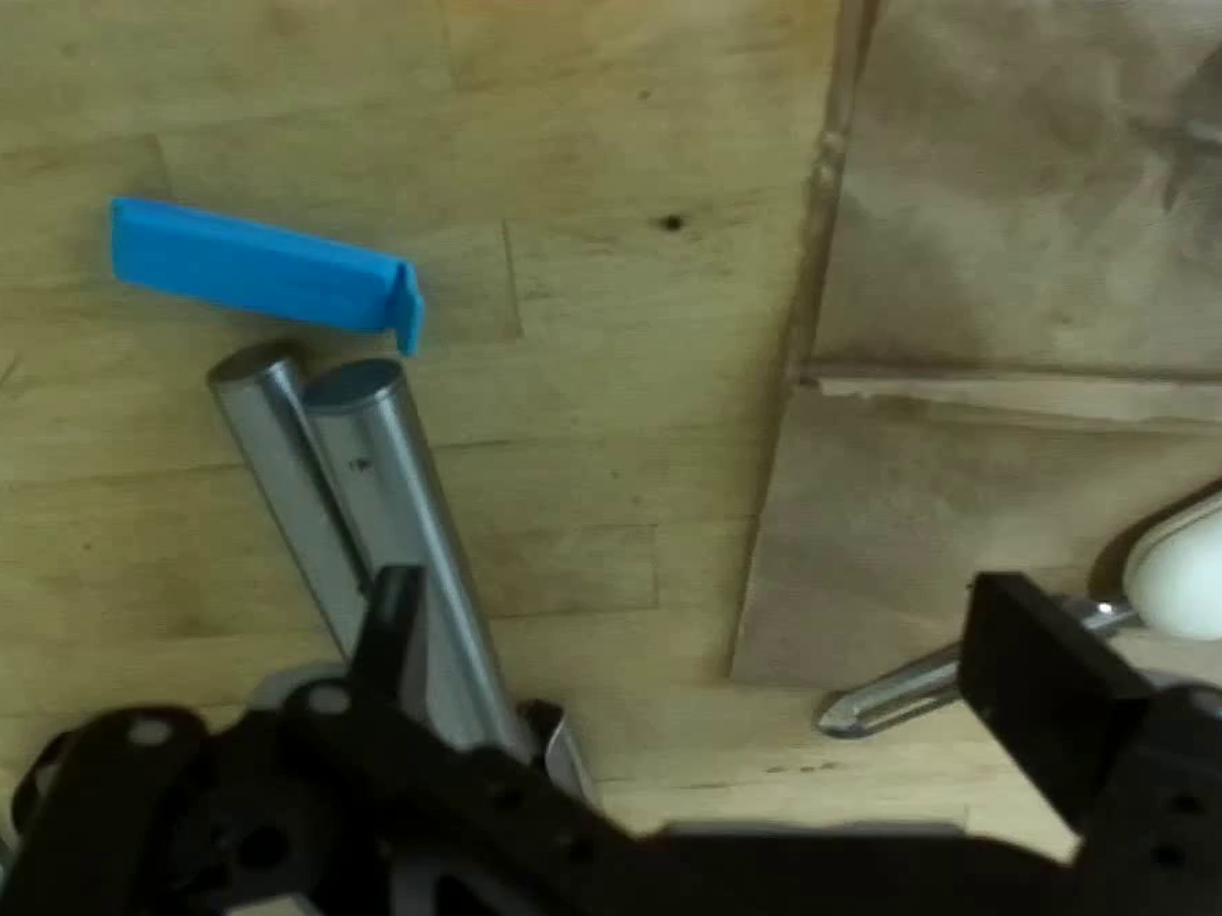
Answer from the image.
**I'm wondering whether the blue clip at pixel (254, 268) is less wide than 40 mm. Write 1 for yes and 0 for no.**
1

**What's the real length of the blue clip at pixel (254, 268), longest dimension? Measure in millimeters.**
About 60 mm

**How far from the camera would you say the can opener at pixel (417, 530) is? Measure in millimeters.**
About 183 mm

